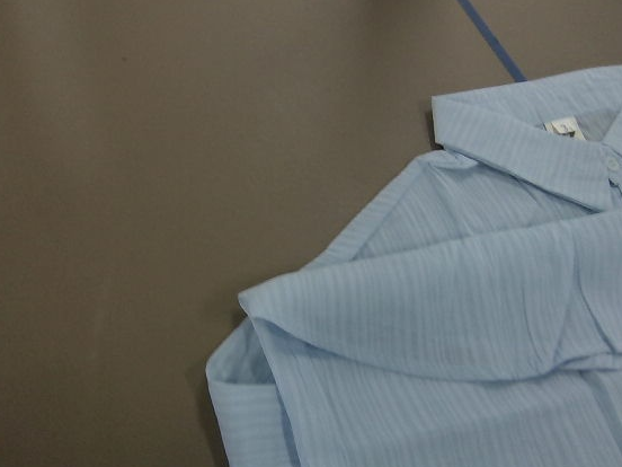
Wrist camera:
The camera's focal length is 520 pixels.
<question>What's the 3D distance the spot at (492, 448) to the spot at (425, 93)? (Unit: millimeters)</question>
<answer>238 millimeters</answer>
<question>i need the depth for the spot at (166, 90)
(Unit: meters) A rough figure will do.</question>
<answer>0.35 meters</answer>
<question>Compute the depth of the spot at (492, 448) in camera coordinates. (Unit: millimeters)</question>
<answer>260 millimeters</answer>
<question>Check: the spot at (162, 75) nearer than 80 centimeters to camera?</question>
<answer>yes</answer>
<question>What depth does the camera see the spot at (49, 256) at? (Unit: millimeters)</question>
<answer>280 millimeters</answer>
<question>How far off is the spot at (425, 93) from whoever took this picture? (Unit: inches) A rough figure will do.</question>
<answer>15 inches</answer>
